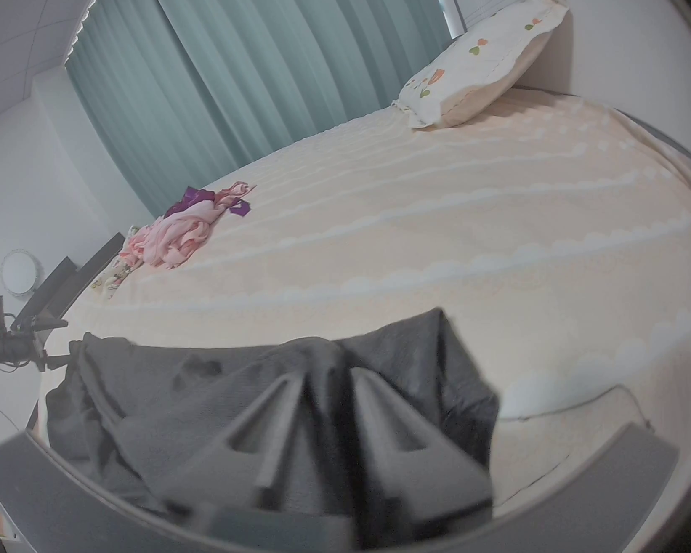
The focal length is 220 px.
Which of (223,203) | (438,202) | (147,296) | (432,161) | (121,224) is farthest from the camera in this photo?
(121,224)

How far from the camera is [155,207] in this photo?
1.84 meters

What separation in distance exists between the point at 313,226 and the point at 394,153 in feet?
0.65

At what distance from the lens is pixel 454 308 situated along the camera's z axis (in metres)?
0.11

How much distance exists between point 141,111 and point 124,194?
3.608ft

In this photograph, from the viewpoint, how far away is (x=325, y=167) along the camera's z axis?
38.7cm

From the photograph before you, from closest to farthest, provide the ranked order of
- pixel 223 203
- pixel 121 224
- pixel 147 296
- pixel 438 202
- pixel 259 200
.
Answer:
pixel 438 202 → pixel 147 296 → pixel 259 200 → pixel 223 203 → pixel 121 224

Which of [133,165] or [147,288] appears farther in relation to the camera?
[133,165]

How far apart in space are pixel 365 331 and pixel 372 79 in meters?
1.44

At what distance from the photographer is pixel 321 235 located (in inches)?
8.41

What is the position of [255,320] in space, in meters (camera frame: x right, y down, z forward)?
(-0.069, 0.035, 0.160)

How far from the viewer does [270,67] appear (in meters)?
0.93

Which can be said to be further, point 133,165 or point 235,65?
point 133,165

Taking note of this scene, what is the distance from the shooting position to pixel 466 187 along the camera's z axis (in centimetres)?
18.4

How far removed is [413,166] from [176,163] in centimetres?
213.9

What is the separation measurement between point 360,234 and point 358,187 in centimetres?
10.6

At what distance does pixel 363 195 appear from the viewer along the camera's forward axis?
0.24 metres

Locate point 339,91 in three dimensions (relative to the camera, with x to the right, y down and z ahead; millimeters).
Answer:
(-8, -1094, 1031)

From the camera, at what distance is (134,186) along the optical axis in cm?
167.3

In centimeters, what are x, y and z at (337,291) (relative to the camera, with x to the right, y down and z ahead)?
(-0.5, 1.0, 15.4)

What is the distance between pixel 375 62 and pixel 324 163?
1100 mm

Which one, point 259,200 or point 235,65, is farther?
point 235,65

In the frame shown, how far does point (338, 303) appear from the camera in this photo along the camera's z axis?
14.5 cm
